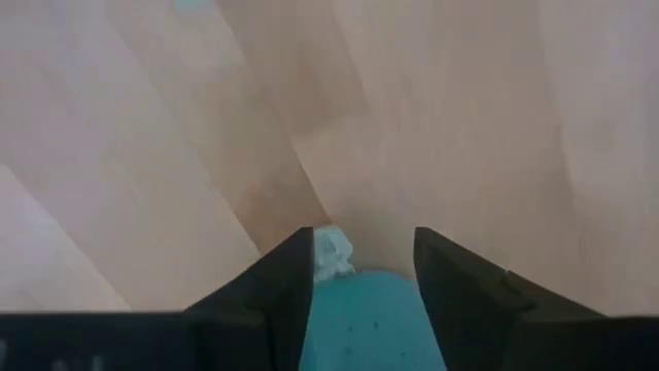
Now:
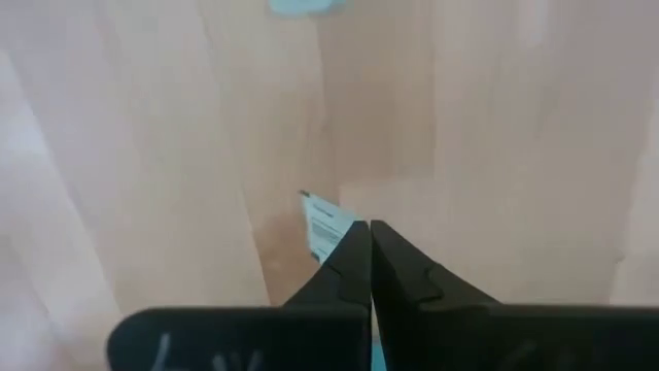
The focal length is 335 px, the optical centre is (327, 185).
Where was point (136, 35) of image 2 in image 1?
[73, 70]
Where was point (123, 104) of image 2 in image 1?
[83, 133]
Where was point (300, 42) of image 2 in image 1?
[207, 29]
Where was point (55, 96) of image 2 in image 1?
[25, 145]
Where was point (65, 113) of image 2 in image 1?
[39, 158]
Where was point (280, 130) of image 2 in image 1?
[220, 109]
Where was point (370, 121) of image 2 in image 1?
[290, 75]
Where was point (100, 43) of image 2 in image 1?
[46, 87]
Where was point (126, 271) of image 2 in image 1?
[138, 280]
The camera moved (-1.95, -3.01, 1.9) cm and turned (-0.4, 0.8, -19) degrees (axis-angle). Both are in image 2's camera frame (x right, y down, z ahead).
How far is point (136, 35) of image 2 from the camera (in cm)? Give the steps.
In image 1: (73, 70)
Lens distortion: small
Without the rotation = (73, 70) rotated by (0.4, -0.8, 19) degrees = (117, -12)
Parallax in y = -12 - 35 = -47 px
Pixels from centre = -12 - 185 = -197 px
Depth = (focal length × move down - pixels from centre × move ahead) / parallax = (335 × (-3.01) - (-197) × 1.9) / (-47) = (-1008.35 - (-374.3)) / (-47) = -634.05 / (-47) = 13.5 cm
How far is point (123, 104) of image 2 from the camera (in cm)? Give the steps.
In image 1: (83, 133)
Lens distortion: small
Without the rotation = (83, 133) rotated by (0.4, -0.8, 19) degrees = (106, 52)
Parallax in y = 52 - 104 = -52 px
Pixels from centre = 52 - 185 = -133 px
Depth = (focal length × move down - pixels from centre × move ahead) / parallax = (335 × (-3.01) - (-133) × 1.9) / (-52) = (-1008.35 - (-252.7)) / (-52) = -755.65 / (-52) = 14.5 cm
